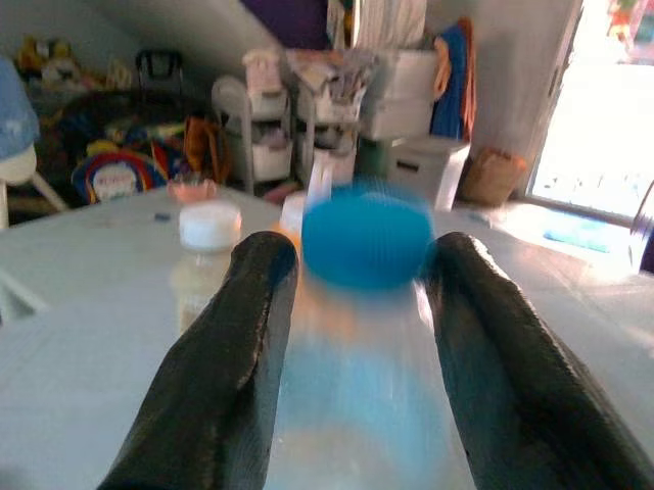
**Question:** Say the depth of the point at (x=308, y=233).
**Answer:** about 0.104 m

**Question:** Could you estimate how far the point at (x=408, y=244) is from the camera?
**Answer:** about 0.099 m

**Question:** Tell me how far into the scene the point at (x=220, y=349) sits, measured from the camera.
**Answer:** about 0.060 m

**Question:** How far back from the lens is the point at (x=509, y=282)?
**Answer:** about 0.077 m

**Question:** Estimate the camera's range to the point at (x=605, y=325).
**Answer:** about 0.448 m

